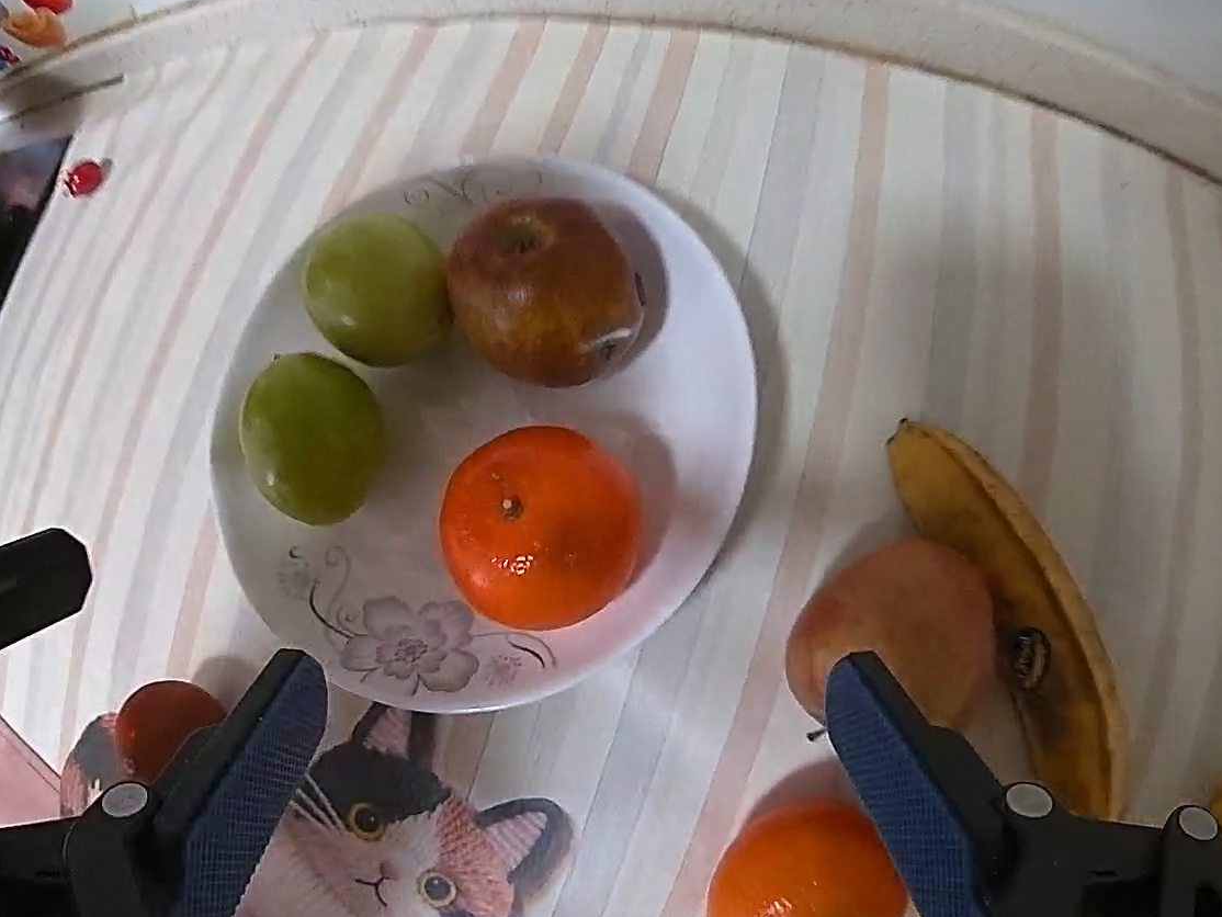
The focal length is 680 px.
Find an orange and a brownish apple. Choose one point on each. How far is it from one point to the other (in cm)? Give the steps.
Orange: at (538, 516), depth ~ 18.7 cm
Brownish apple: at (544, 289), depth ~ 19.7 cm
Offset across the image ~ 6.6 cm
Depth offset = 19.7 - 18.7 = 1.0 cm
Distance = sqrt(offset across the image**2 + depth offset**2) = sqrt(6.6**2 + 1.0**2) = 6.7 cm
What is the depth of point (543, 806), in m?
0.223
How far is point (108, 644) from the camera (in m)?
0.278
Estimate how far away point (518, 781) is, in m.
0.227
